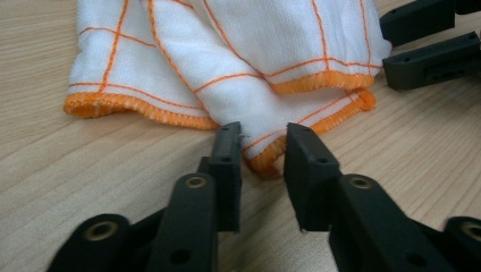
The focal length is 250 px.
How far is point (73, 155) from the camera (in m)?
0.104
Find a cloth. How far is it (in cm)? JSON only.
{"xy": [238, 51], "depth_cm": 11.2}
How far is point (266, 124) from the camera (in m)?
0.108
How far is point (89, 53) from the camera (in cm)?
10.8
